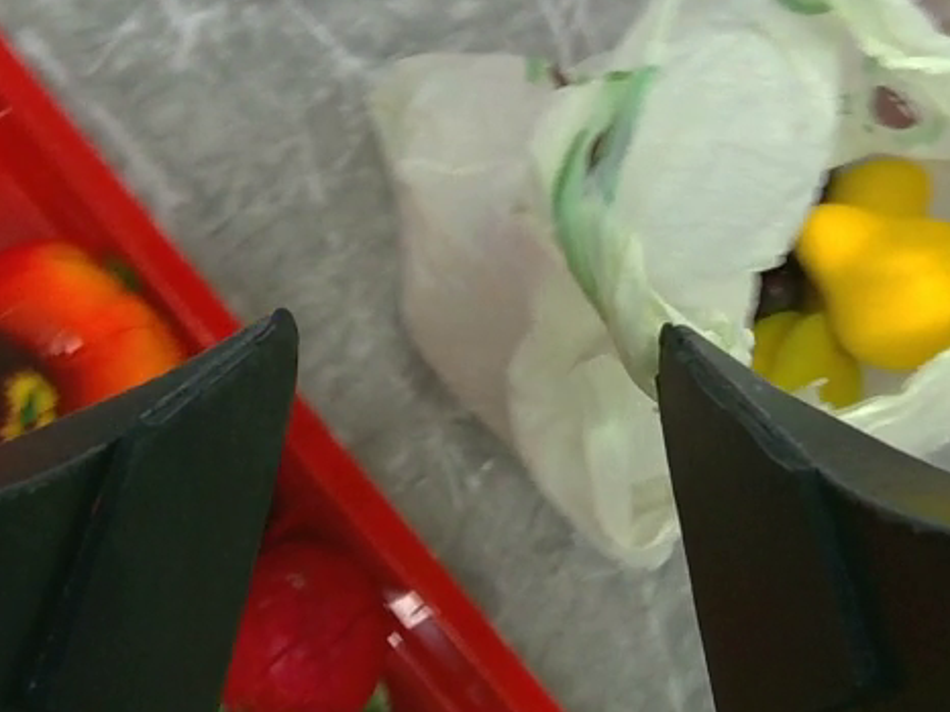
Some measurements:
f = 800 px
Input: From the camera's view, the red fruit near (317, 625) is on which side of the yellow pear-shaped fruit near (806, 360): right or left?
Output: Left.
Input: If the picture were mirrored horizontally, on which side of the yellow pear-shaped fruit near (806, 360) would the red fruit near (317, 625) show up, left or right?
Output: Right.
